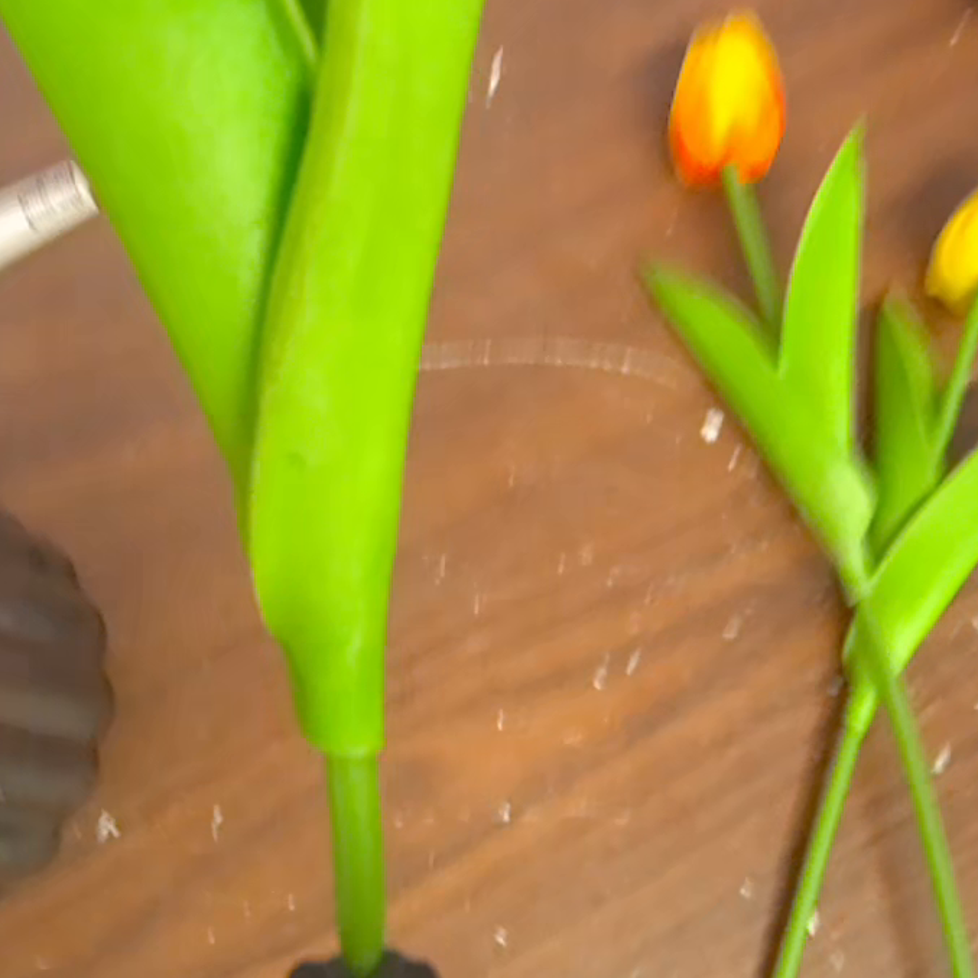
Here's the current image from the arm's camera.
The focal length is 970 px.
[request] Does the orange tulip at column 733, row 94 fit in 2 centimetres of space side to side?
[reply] No.
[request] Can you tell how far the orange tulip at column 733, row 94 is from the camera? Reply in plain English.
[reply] Looks like 30.7 centimetres.
